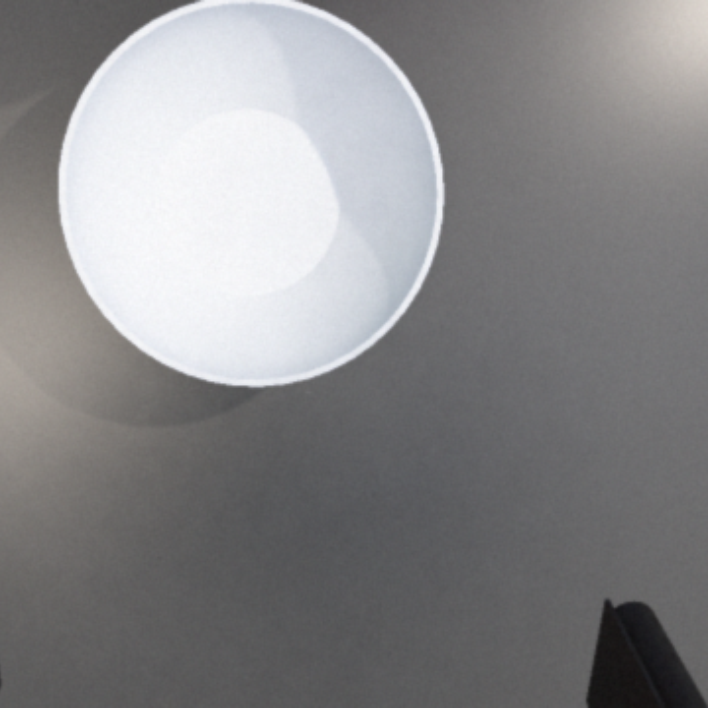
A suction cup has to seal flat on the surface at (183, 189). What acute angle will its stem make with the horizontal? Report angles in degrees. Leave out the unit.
90

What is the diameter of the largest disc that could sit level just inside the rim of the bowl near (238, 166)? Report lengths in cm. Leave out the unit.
10.8

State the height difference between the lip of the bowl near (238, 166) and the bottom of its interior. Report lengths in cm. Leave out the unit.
2.7

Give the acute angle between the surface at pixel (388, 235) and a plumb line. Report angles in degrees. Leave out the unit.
45

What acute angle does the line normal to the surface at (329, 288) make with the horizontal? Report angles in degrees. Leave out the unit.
50

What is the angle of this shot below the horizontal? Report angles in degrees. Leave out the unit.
77

